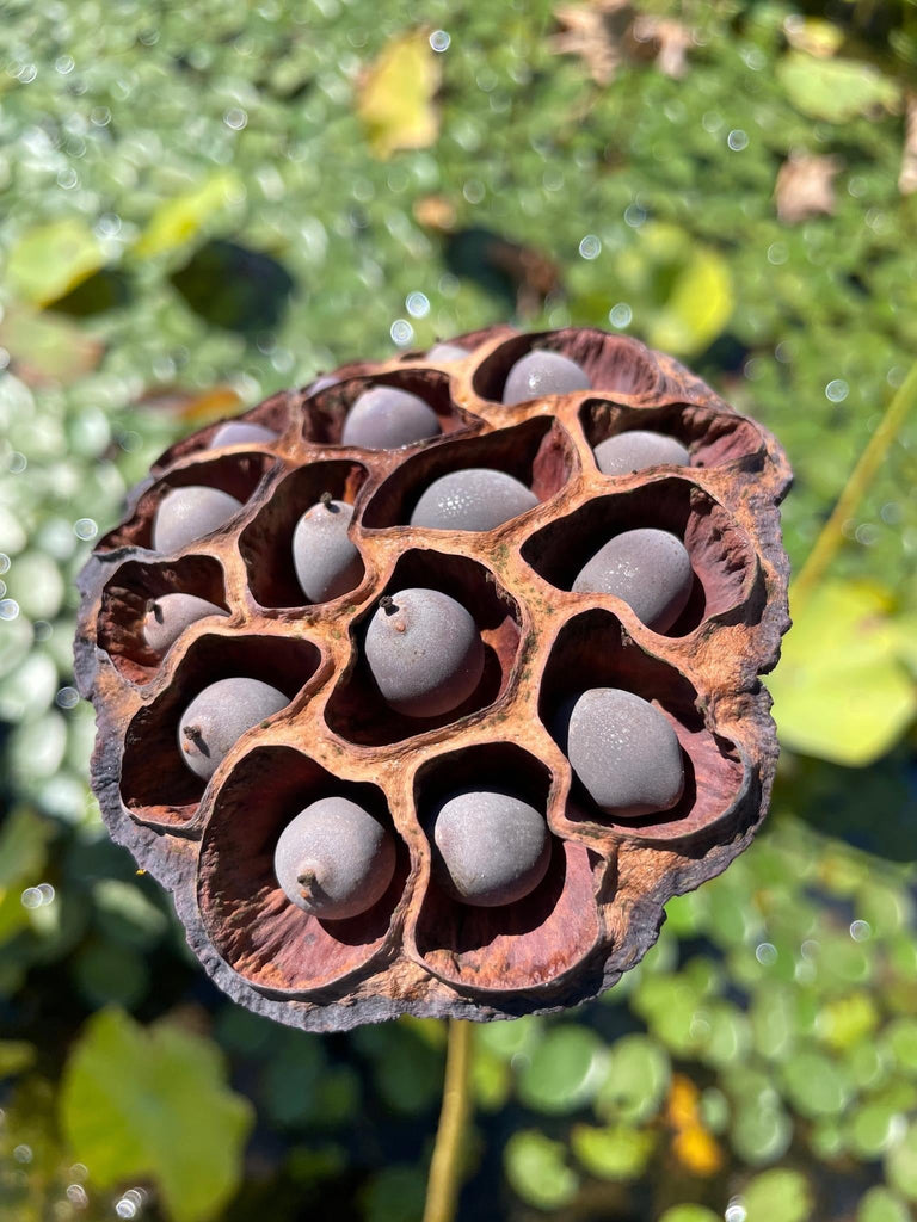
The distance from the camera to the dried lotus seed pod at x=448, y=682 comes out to 0.138 meters.
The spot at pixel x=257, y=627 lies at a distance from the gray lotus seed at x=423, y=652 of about 0.021 meters.
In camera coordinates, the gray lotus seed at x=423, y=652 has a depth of 0.135 meters.
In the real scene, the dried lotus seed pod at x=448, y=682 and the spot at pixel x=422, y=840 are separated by 0.018 meters, point to point.
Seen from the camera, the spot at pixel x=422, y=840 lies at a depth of 0.134 meters.
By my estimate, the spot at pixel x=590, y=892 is 0.137 meters from the camera.
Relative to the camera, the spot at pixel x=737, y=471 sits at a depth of 0.150 meters.
